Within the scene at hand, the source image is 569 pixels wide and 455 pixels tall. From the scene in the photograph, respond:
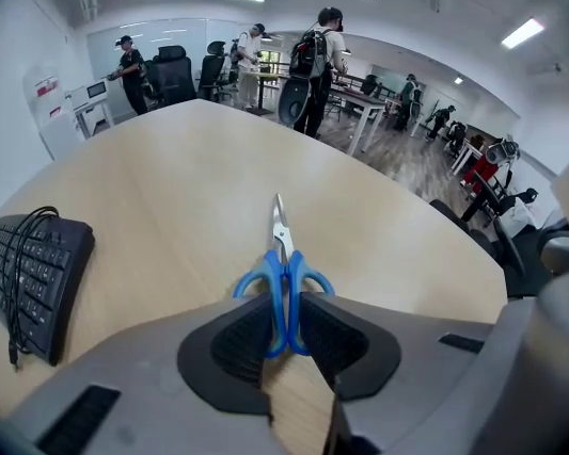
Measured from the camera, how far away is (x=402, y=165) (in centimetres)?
209.3

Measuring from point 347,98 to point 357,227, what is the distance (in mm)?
1703

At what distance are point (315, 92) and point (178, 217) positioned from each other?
1606 millimetres

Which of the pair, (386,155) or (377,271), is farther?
(386,155)

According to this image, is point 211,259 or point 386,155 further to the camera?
point 386,155

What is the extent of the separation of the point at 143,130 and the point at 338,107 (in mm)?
4437

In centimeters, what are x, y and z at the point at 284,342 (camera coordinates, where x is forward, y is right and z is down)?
(10.0, 0.0, 8.0)

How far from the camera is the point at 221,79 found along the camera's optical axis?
2666 mm

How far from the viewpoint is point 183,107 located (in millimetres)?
390

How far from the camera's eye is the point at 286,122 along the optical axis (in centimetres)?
138.8

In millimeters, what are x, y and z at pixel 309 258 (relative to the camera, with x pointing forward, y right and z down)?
(143, 22, 28)

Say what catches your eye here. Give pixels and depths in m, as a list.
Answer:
- scissors (283,263): 0.128 m

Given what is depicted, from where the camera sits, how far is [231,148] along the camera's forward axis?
0.240 metres

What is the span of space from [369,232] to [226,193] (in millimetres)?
169

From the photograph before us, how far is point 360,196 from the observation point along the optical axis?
0.676 feet

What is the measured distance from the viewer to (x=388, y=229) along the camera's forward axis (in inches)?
6.93

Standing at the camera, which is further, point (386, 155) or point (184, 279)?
point (386, 155)

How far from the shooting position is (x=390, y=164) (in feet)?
6.624
